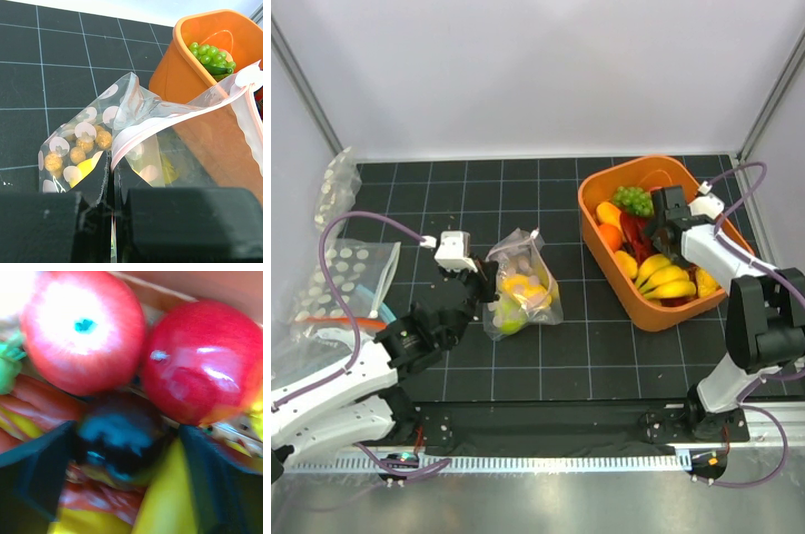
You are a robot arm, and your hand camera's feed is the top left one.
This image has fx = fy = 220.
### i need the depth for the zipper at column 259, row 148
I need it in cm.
~14.7 centimeters

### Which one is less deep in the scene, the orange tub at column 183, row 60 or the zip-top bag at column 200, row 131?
the zip-top bag

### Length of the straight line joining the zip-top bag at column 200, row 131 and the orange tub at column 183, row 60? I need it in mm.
~203 millimeters

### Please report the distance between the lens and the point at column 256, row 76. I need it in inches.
~5.4 inches

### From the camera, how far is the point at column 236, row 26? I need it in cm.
~47.2 centimeters

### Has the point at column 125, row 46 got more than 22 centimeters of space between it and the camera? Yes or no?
yes

